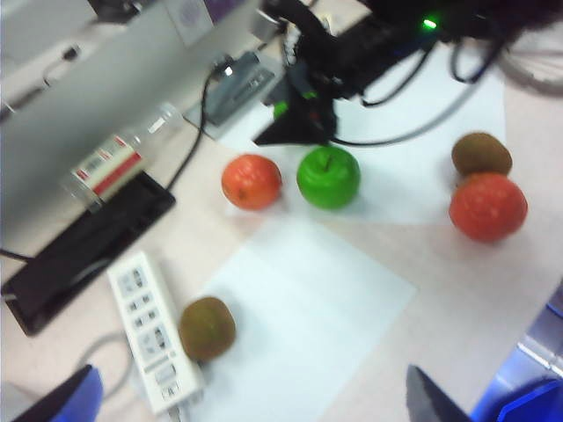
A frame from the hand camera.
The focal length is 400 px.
If you subtract the horizontal image position of the apple from that of the kiwi, measured from the left edge, is the result positive?

No.

Which direction, right or left, must x grow across the image so that the orange at [488, 206] gets a smaller x than the apple?

Left.

In a horizontally flipped copy of this image, which side of the kiwi would the orange at [488, 206] be on, right or left?

Left.

